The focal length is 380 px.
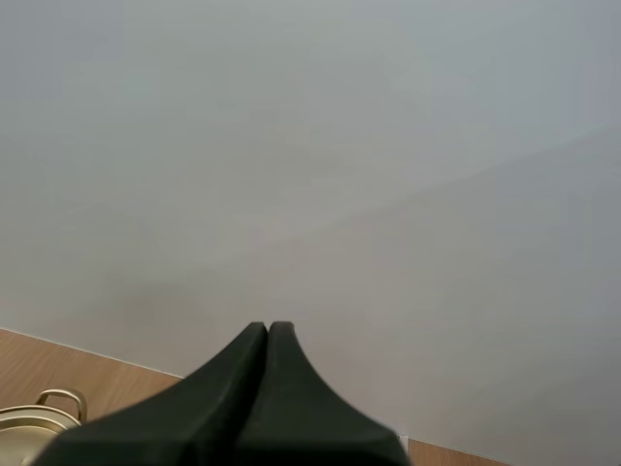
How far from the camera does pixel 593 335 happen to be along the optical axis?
1.184ft

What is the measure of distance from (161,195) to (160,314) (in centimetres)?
17.6

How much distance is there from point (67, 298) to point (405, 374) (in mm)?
433

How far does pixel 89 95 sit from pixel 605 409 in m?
0.609

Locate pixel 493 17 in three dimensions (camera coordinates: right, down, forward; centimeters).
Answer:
(11.2, -13.6, 23.1)

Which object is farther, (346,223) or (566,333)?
(566,333)

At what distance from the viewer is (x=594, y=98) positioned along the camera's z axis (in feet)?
0.810

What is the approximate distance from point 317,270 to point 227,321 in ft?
0.474

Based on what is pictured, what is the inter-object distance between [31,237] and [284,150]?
1.069ft

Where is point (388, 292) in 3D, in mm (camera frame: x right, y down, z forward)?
(75, 55, 374)

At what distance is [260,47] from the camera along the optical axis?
0.863ft

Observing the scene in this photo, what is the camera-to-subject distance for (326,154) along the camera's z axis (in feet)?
0.991

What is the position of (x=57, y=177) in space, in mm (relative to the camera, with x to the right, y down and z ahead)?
(-250, -58, 364)

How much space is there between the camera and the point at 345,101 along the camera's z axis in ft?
0.903

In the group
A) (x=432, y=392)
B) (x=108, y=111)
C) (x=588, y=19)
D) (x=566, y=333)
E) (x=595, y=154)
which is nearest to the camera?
(x=588, y=19)

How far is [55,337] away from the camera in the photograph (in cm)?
53.7

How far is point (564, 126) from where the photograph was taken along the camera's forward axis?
0.260 m

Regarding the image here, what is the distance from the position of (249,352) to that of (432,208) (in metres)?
0.253

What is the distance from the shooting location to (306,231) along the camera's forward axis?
1.146 ft

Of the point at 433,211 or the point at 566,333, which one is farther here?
the point at 566,333

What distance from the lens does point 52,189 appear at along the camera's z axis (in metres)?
0.374

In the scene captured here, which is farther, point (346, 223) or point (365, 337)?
point (365, 337)

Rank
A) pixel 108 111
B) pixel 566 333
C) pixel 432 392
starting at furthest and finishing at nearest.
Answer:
pixel 432 392 > pixel 566 333 > pixel 108 111
